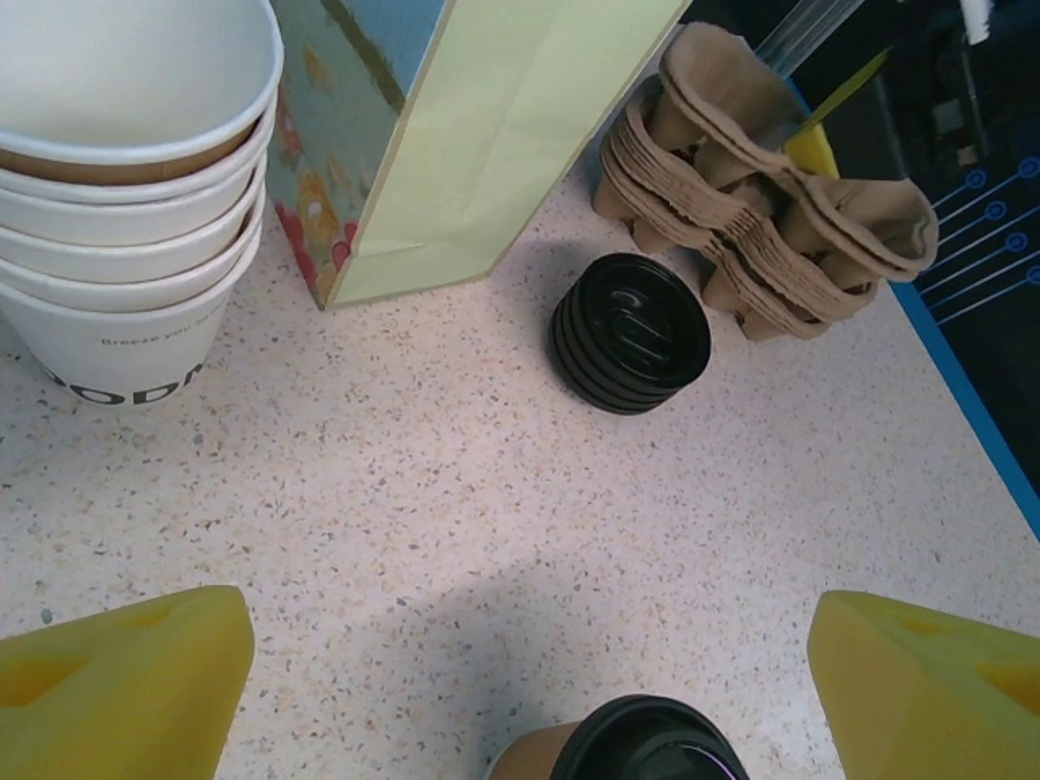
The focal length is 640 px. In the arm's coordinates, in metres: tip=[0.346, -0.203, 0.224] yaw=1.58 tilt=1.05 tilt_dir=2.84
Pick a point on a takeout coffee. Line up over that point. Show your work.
Takeout coffee: pixel (642, 746)
Where the gripper would land: (287, 688)
Error right in the image: about 0.100 m
Error up in the image: about -0.018 m
Image right, in the arm's axes = (cos(yaw), sin(yaw)) = (cos(1.58), sin(1.58)) = (-0.009, 1.000)
Image up, in the arm's axes = (-sin(yaw), cos(yaw)) = (-1.000, -0.009)
Move = error right * image right + error up * image up = 0.100 * (-0.009, 1.000) + (-0.018) * (-1.000, -0.009) = (0.017, 0.100) m
Target = tip + move = (0.346, -0.203) + (0.017, 0.100) = (0.363, -0.103) m
Distance to move = sqrt(0.017^2 + 0.100^2) = 0.101 m
Lined up already (within 0.02 m)? 0.101 >= 0.02, so no
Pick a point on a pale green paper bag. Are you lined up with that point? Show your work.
Pale green paper bag: pixel (473, 132)
Where the gripper would land: (287, 688)
Error right in the image: about 0.015 m
Error up in the image: about 0.197 m
Image right, in the arm's axes = (cos(yaw), sin(yaw)) = (cos(1.58), sin(1.58)) = (-0.009, 1.000)
Image up, in the arm's axes = (-sin(yaw), cos(yaw)) = (-1.000, -0.009)
Move = error right * image right + error up * image up = 0.015 * (-0.009, 1.000) + 0.197 * (-1.000, -0.009) = (-0.197, 0.013) m
Target = tip + move = (0.346, -0.203) + (-0.197, 0.013) = (0.149, -0.190) m
Distance to move = sqrt((-0.197)^2 + 0.013^2) = 0.197 m
Lined up (within 0.02 m)? 0.197 >= 0.02, so no
